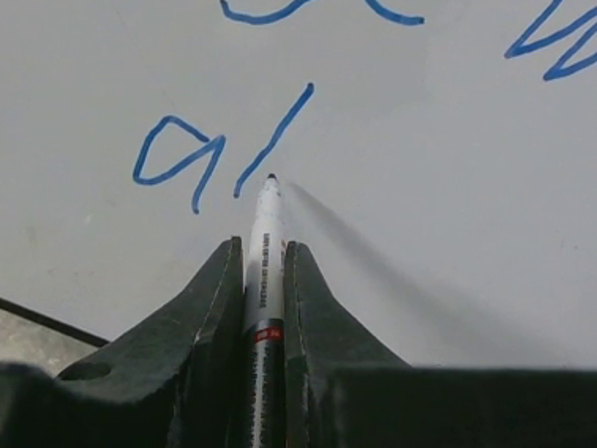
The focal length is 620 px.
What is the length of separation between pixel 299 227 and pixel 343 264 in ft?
0.071

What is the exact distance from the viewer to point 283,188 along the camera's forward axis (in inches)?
8.56

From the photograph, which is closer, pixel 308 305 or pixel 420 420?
pixel 420 420

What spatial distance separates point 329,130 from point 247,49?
3.7cm

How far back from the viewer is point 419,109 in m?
0.197

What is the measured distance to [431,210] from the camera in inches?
8.43

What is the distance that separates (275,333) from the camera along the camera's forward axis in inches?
4.66

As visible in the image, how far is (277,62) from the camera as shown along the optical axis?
19.5 cm

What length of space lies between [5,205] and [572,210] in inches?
8.11

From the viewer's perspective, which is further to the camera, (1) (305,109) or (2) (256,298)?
(1) (305,109)

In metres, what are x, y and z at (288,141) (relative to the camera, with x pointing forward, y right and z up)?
(0.208, -0.003, 0.028)

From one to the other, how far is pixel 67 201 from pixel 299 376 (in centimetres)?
18.1

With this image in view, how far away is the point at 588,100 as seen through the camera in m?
0.188

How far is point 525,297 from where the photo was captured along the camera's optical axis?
0.226 meters

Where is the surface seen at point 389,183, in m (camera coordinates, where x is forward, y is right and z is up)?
(0.211, 0.031, 0.014)

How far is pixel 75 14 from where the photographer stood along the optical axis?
195 mm

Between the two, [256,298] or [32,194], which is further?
[32,194]

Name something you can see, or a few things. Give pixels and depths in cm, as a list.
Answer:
- white marker [264,232]: 16.1 cm
